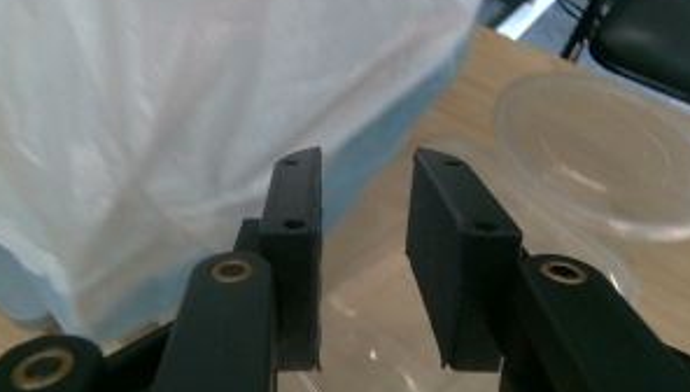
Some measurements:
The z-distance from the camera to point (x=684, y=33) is 84.7cm.
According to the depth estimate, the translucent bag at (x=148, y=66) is 10.2cm from the camera.
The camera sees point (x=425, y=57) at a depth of 15.3cm.
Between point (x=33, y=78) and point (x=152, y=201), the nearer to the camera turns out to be point (x=33, y=78).
